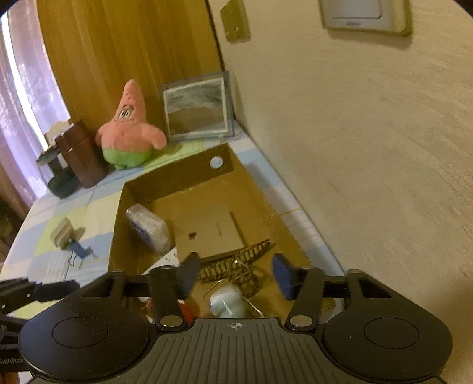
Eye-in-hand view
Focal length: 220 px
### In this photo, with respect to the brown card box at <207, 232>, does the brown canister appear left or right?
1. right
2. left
2

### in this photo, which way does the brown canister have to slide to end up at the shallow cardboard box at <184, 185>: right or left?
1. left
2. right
2

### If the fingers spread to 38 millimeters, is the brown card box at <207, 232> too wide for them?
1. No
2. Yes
2

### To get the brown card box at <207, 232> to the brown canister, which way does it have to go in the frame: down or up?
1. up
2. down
1

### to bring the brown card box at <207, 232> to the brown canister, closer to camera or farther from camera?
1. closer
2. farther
2

